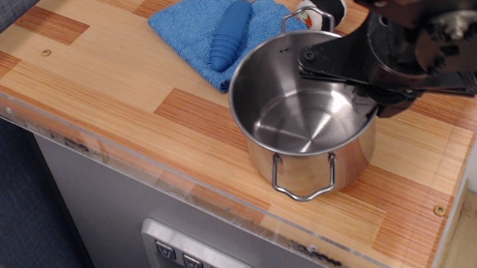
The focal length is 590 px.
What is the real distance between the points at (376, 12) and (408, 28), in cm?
2.3
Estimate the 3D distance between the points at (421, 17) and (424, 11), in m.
0.006
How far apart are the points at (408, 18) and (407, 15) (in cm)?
0.3
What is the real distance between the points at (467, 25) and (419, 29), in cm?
1.7
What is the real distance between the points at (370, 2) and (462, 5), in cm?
3.0
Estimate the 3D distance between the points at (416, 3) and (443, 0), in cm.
0.8
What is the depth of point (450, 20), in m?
0.20
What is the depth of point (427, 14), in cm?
20.0
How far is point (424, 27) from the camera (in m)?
0.21
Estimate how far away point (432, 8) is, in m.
0.20
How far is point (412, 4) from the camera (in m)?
0.19
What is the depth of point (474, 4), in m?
0.19
